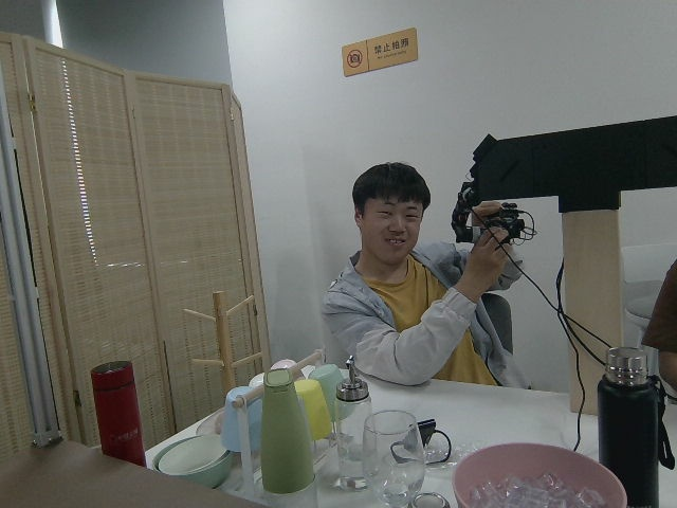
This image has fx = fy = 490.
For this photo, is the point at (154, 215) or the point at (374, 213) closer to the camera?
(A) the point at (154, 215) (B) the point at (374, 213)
B

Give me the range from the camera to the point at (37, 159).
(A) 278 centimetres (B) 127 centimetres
B

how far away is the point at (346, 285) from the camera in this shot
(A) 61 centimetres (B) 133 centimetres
B

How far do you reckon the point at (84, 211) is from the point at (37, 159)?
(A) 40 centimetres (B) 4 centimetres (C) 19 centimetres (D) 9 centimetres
C

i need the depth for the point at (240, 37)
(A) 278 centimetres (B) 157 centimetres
A

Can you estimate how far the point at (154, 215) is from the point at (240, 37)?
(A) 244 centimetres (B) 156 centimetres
B

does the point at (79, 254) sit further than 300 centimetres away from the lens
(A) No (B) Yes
A

